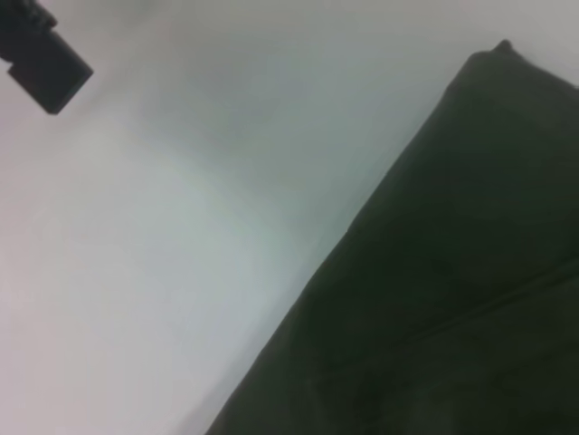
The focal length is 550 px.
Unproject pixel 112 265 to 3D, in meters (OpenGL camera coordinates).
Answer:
(-0.090, -0.022, -0.270)

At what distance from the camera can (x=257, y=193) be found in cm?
25.9

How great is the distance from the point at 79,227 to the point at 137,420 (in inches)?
3.84

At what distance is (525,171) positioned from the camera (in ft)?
0.745

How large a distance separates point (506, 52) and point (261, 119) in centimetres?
11.3

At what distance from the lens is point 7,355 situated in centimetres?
27.6

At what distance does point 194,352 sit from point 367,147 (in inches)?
4.89

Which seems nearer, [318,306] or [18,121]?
[318,306]

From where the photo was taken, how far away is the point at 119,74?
0.925 ft

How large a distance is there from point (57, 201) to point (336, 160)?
143 millimetres

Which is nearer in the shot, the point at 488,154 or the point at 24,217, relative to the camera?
the point at 488,154

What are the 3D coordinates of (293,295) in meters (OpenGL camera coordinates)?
(-0.001, -0.035, -0.249)

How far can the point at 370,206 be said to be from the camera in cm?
24.1

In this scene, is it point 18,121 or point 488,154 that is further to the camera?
point 18,121

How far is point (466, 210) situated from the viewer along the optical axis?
230 mm

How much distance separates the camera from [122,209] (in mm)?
272

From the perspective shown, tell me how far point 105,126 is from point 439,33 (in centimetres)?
16.8

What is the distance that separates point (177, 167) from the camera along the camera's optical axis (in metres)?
0.268

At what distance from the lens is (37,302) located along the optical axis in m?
0.276

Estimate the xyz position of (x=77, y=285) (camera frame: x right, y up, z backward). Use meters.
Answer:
(-0.108, -0.033, -0.273)

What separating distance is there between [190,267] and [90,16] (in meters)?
0.144
